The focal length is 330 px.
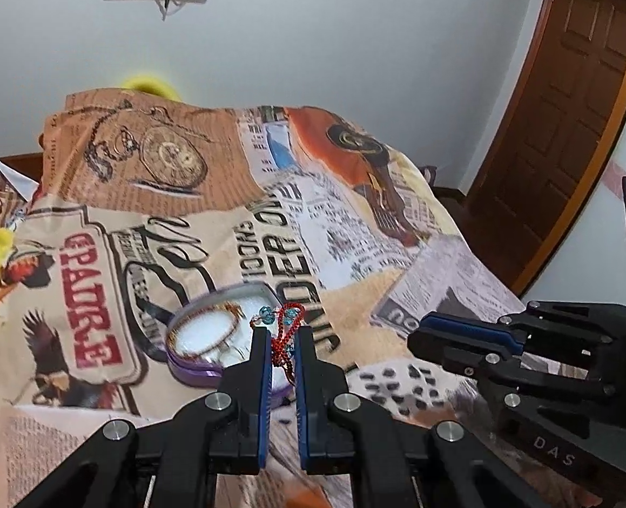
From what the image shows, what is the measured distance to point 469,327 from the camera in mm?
157

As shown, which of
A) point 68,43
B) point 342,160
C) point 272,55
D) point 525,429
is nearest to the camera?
point 525,429

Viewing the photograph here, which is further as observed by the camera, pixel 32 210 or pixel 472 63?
pixel 472 63

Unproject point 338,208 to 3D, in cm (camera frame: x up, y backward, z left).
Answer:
(6.1, -44.5, -3.5)

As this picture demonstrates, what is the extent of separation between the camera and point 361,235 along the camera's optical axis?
1.293 ft

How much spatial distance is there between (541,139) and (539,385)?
2.10 metres

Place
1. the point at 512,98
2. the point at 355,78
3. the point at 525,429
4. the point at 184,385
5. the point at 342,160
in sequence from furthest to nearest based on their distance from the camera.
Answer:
the point at 512,98 → the point at 355,78 → the point at 342,160 → the point at 184,385 → the point at 525,429

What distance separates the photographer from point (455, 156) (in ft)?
6.68

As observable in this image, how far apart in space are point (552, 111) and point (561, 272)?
1.09m

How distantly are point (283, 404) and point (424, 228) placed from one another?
480 mm

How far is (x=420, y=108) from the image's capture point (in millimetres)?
1679

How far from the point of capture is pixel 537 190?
164.9cm

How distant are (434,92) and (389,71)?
0.35 metres

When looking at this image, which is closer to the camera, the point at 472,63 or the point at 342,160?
the point at 342,160

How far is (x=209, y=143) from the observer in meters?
0.61

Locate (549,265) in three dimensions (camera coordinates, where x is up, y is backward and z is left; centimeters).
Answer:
(-4.6, -111.5, -97.6)

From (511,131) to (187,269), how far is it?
219.5 cm

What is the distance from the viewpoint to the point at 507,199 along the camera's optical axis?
1856mm

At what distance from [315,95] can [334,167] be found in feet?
3.03

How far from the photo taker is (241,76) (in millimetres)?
1237

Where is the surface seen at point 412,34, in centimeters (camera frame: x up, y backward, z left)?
(108.9, -134.6, -52.4)

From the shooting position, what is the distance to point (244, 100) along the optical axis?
1318 mm

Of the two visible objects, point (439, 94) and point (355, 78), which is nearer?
point (355, 78)
